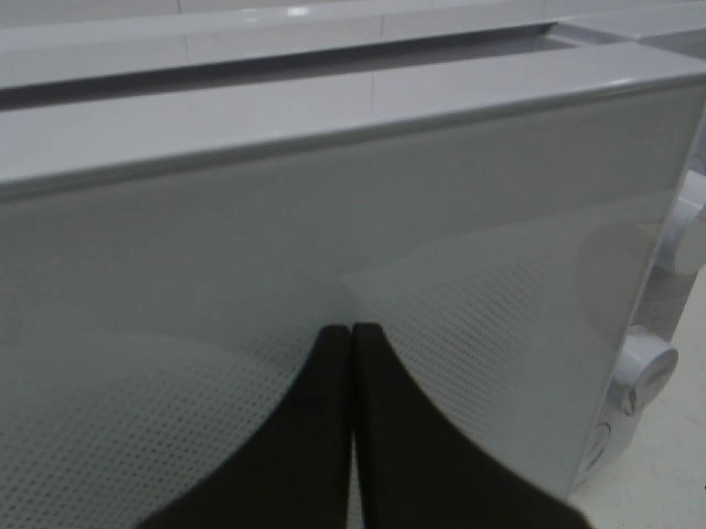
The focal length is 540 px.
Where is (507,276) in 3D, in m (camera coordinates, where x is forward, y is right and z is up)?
(0.141, 0.041, -0.009)

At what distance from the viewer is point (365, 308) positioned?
0.404 feet

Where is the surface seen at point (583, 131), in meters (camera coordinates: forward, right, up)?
(0.128, 0.054, 0.025)

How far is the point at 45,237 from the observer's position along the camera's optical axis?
8.7 cm

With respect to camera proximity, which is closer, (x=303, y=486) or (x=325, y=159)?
(x=303, y=486)

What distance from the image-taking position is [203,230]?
0.098 meters

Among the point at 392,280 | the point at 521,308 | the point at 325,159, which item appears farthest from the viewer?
the point at 521,308

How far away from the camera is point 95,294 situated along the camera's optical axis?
0.094m

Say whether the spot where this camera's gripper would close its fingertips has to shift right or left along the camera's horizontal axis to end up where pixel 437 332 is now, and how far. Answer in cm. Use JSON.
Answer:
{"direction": "right", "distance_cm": 2.2}

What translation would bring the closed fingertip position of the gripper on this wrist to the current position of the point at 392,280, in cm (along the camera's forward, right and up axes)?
(0.2, 0.9, 2.3)

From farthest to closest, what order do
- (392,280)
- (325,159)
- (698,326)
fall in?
(698,326) → (392,280) → (325,159)

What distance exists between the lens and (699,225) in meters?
0.185

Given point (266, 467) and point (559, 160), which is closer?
point (266, 467)

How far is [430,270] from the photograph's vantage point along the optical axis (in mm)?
127

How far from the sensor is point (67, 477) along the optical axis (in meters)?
0.108

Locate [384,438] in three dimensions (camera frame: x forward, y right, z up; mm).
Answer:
(76, 5, -27)

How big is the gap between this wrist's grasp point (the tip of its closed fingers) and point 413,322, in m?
0.022

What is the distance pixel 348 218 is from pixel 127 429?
0.061m

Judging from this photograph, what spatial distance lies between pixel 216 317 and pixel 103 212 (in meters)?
0.030

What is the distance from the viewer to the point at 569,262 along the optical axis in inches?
5.91

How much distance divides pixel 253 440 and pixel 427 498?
1.07 inches

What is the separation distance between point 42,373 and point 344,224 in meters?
0.061

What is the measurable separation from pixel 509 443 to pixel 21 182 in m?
0.161

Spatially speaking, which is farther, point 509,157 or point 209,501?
point 509,157

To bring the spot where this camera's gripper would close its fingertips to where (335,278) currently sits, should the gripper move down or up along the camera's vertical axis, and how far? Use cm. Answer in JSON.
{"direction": "up", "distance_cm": 2.4}

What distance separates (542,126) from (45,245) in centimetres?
10.1

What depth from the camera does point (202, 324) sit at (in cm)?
10.6
